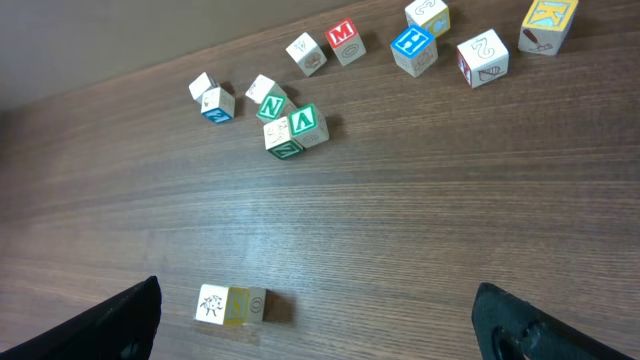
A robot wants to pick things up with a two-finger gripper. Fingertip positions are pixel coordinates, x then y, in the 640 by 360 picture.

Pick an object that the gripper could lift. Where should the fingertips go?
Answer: [[452, 80], [512, 51]]

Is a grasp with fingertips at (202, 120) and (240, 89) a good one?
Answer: Yes

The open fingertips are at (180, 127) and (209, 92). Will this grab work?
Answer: No

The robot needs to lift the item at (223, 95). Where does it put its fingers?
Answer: [[202, 118], [231, 81]]

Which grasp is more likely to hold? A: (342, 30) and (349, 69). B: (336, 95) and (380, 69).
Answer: A

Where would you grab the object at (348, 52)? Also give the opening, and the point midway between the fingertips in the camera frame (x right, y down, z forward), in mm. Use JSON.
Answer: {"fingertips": [[328, 60], [369, 34]], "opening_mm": 53, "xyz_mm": [36, -148, 365]}

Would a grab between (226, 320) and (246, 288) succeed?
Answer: No

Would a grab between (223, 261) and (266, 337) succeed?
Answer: Yes

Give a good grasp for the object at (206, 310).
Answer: [[220, 328], [251, 280]]

